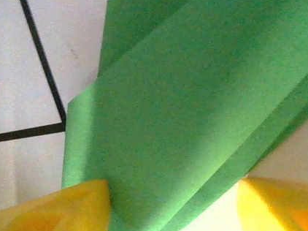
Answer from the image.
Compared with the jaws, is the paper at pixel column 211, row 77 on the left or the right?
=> right
